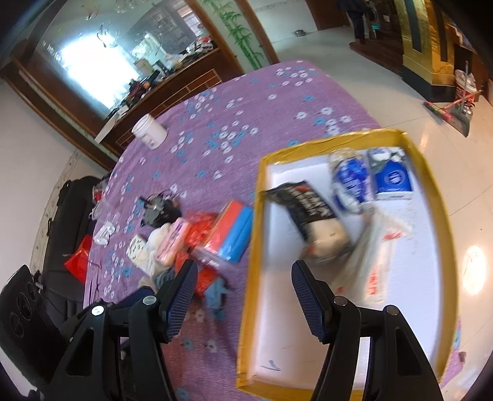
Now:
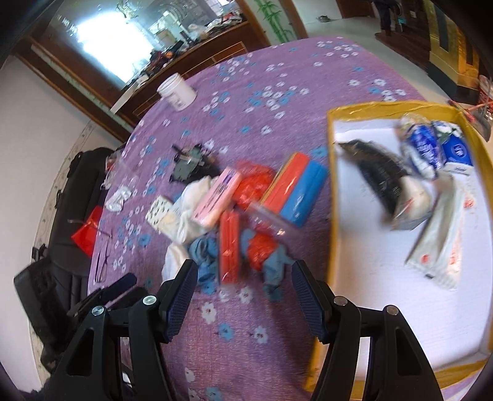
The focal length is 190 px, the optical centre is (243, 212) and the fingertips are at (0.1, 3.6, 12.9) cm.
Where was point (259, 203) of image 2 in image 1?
[202, 246]
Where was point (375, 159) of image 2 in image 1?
[292, 205]
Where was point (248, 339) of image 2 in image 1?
[203, 349]
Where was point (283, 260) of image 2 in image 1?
[219, 290]
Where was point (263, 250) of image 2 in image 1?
[204, 283]
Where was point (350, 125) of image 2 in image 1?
[285, 166]
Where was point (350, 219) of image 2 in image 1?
[275, 255]
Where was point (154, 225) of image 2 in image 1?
[133, 260]
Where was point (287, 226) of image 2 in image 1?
[224, 263]
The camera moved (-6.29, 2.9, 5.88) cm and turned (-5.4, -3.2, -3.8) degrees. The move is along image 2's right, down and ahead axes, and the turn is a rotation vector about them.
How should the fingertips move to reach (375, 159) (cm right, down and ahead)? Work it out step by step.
In image 1: (292, 205)
Lens distortion: too large to triangulate
Depth by eye ≈ 15.1 cm
Right of the camera ≈ 13.3 cm
Down from the camera ≈ -5.4 cm
From the fingertips = (right, down, depth) − fingertips = (13.3, -5.4, 15.1) − (0.1, 3.6, 12.9) = (13.2, -9.0, 2.2) cm
Between the fingers? no
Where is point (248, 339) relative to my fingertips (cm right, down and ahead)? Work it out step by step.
In image 1: (203, 349)
Lens distortion: too large to triangulate
Depth by eye ≈ 18.0 cm
Right of the camera ≈ 0.5 cm
Down from the camera ≈ 14.3 cm
From the fingertips = (right, down, depth) − fingertips = (0.5, 14.3, 18.0) − (0.1, 3.6, 12.9) = (0.4, 10.7, 5.1) cm
Between the fingers? no
